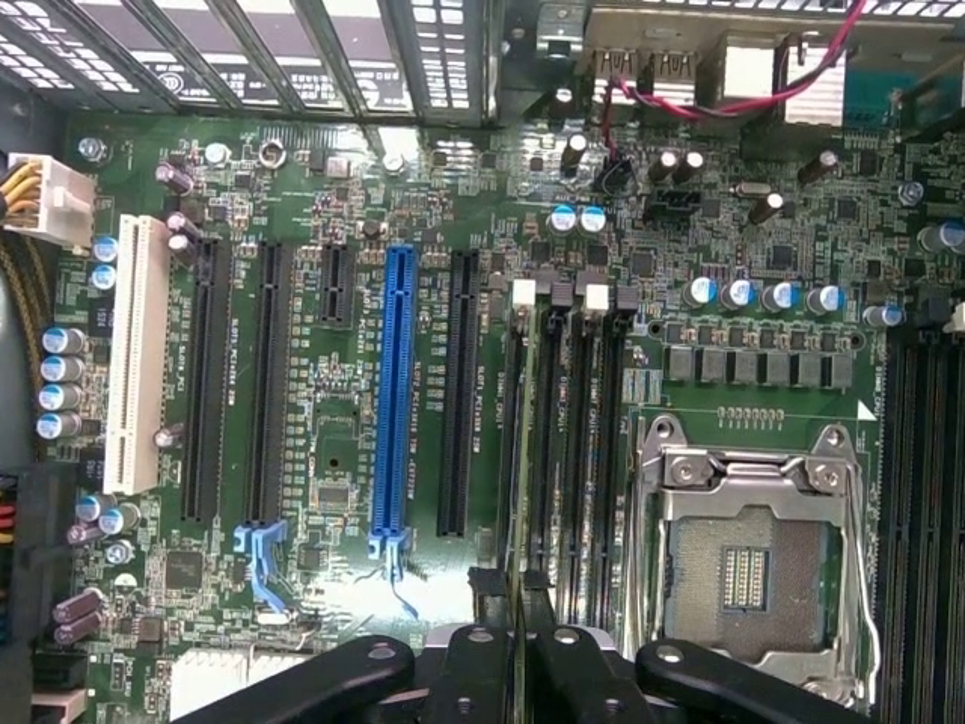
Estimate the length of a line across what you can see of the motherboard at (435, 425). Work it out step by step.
Real span ≈ 26.6 cm
Endpoints: (56, 418), (882, 435)
Span in the image = √((882 - 56)² + (435 - 418)²) = 826 px
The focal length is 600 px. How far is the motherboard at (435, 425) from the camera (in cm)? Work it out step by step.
Depth = focal length × real span / span in the image = 600 × 26.6 / 826 = 19.3 cm
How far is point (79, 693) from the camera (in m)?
0.19
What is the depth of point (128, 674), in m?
0.19
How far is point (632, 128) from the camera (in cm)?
19.4
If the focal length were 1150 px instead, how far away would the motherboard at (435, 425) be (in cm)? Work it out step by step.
Depth = focal length × real span / span in the image = 1150 × 26.6 / 826 = 37.0 cm
